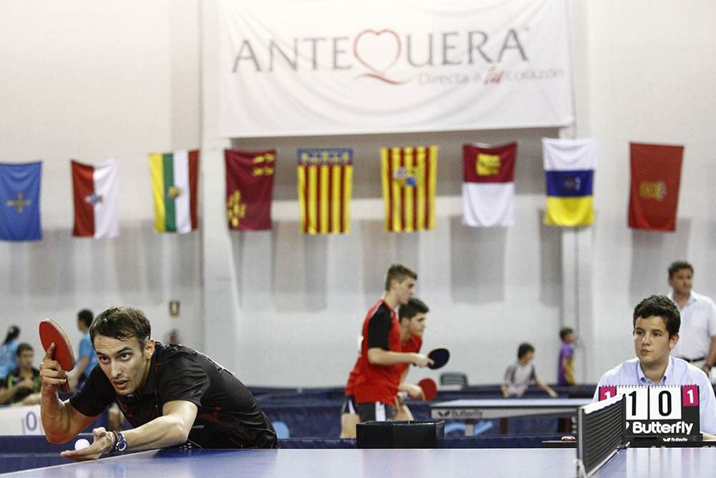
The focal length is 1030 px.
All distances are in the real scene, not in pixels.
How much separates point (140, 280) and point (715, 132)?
8683mm

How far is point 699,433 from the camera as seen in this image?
13.7 feet

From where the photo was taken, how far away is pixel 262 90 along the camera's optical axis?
14.5 metres

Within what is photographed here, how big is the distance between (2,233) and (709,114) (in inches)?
407

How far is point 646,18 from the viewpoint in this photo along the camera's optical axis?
48.2 feet

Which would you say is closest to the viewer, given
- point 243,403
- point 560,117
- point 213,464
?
point 213,464

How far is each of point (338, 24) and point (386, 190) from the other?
2477 millimetres

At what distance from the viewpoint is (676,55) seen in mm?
14602

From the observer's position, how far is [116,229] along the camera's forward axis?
14.8 metres

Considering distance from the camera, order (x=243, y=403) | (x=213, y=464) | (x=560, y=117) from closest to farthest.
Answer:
(x=213, y=464), (x=243, y=403), (x=560, y=117)

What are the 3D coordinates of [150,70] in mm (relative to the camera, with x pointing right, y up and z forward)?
(-3143, 2542, 15516)

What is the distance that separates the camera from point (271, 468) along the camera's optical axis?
3244mm

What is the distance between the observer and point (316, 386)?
15.1 metres

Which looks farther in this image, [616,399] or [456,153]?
[456,153]

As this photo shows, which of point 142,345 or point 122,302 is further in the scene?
point 122,302

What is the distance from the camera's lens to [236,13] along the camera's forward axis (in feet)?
47.9

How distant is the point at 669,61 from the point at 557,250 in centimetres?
311

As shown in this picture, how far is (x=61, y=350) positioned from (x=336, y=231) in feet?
35.2

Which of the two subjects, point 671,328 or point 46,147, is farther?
point 46,147

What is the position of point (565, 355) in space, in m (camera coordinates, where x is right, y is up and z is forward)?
(2.82, -1.58, 13.96)

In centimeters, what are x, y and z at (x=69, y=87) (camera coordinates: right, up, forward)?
(-442, 232, 1577)

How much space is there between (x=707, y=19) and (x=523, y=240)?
4065 millimetres

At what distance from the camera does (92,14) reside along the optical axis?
51.8ft
